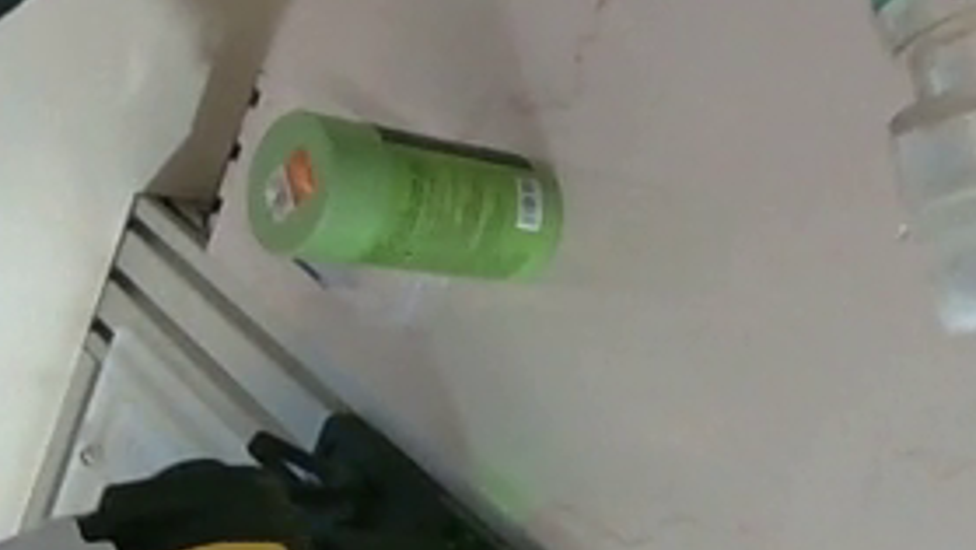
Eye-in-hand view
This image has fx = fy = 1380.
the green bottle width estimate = 0.046 m
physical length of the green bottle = 0.114 m
